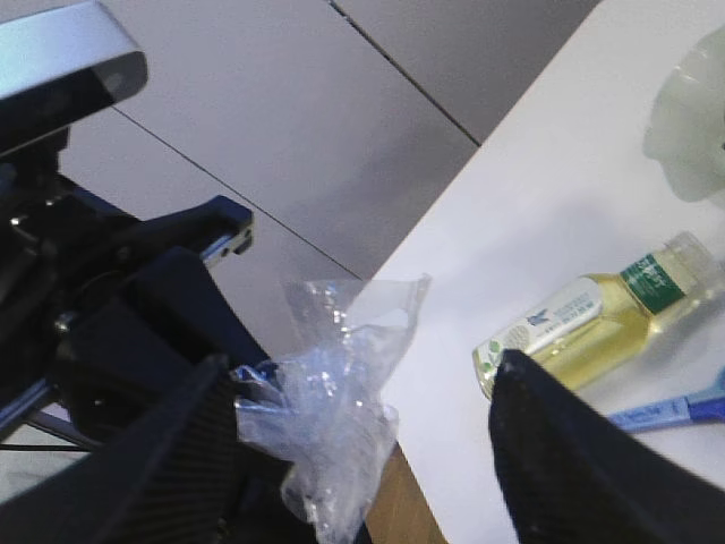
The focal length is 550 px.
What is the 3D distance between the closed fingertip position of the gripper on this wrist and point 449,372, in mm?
528

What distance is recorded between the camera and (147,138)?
3.951ft

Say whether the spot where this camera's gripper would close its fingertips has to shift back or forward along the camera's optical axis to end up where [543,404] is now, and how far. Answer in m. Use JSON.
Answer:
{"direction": "back", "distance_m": 0.028}

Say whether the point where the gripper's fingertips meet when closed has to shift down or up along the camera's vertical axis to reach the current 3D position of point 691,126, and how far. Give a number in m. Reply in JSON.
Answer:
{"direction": "up", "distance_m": 0.141}

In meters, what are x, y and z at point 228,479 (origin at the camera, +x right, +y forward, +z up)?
(-0.028, 0.113, -0.046)

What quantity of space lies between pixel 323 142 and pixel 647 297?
960 millimetres

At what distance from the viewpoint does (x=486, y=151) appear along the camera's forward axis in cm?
83.8

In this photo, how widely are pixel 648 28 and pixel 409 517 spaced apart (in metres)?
1.362

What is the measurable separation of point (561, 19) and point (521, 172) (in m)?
0.762

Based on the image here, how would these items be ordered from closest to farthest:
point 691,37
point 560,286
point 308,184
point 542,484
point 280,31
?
1. point 542,484
2. point 560,286
3. point 691,37
4. point 280,31
5. point 308,184

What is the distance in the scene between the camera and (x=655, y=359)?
1.477ft

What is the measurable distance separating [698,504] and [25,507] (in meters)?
0.080

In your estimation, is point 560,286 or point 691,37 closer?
point 560,286

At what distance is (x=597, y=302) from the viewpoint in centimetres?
45.3

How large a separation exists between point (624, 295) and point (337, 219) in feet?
3.283

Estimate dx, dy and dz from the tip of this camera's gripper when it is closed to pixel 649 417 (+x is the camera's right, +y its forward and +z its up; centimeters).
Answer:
(21.3, 29.7, -9.9)

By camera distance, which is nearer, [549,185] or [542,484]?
[542,484]

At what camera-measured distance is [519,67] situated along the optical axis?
1328mm

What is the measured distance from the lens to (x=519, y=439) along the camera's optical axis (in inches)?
4.01

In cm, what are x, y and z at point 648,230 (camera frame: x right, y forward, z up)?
(26.7, 52.8, 1.9)

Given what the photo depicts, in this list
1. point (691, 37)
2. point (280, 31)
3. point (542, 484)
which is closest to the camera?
point (542, 484)

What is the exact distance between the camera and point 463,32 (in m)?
1.263

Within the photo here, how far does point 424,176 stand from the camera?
4.585 ft

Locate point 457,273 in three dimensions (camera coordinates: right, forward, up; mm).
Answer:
(120, 721, -30)

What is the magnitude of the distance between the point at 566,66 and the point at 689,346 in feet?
1.625

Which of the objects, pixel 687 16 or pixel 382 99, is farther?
pixel 382 99

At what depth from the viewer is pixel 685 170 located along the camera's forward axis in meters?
0.480
